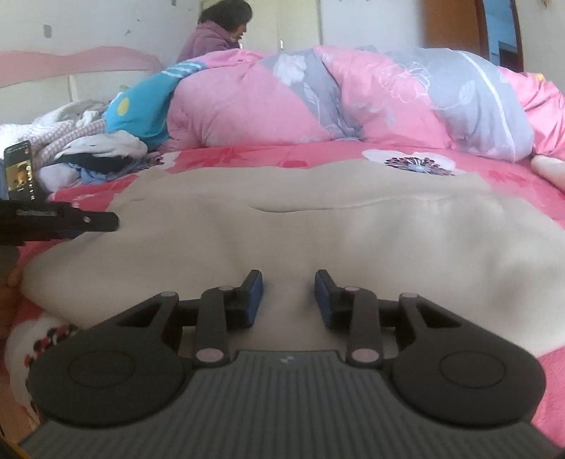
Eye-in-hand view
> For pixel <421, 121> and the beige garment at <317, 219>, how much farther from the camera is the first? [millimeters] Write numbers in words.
Three hundred twenty-three millimetres.
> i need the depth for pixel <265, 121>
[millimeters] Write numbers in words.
Five hundred seventy-eight millimetres.
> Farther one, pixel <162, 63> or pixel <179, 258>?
Pixel <162, 63>.
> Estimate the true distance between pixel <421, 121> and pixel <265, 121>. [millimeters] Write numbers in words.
Three hundred fifty-nine millimetres.
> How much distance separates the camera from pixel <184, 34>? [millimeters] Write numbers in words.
One thousand six hundred eighty millimetres.
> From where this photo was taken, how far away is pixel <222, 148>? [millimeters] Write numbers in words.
Five hundred ninety-nine millimetres.
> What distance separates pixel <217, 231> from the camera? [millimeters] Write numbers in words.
One hundred seventy-eight millimetres.
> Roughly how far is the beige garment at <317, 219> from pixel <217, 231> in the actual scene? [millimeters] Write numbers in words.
Seventy millimetres.
